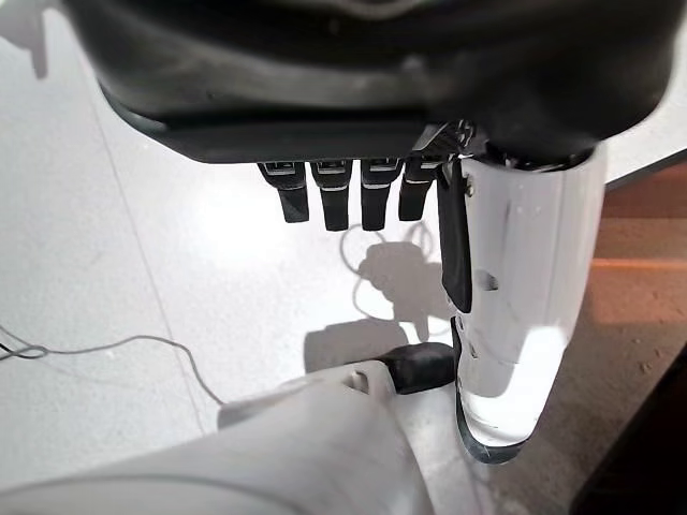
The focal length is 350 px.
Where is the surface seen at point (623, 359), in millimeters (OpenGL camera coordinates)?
(366, -145, -468)

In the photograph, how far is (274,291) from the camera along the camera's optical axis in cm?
54.5

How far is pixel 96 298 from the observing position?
58.0 centimetres

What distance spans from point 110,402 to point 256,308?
0.875 ft

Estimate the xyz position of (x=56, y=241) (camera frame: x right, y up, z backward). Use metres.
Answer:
(-0.525, 0.019, -0.616)

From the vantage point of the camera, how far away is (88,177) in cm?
63.9

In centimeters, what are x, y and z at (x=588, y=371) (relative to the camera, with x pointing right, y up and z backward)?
(32.0, -16.1, -46.9)

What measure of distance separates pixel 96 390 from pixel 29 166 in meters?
0.452

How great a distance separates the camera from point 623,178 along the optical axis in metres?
0.359

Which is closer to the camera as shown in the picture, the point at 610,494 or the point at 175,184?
the point at 610,494

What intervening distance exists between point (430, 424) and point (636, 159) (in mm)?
503

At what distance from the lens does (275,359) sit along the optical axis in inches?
20.40

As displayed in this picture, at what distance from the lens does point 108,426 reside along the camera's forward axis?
52.7cm

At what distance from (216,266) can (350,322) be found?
238 millimetres

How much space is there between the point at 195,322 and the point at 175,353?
2.17 inches

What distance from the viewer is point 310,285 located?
0.540 metres

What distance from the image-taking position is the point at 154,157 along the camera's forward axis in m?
0.632

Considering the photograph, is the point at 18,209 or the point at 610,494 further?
the point at 18,209

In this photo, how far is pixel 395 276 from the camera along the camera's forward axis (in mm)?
530

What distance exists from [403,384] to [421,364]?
1.44 inches

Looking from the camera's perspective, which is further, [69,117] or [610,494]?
[69,117]
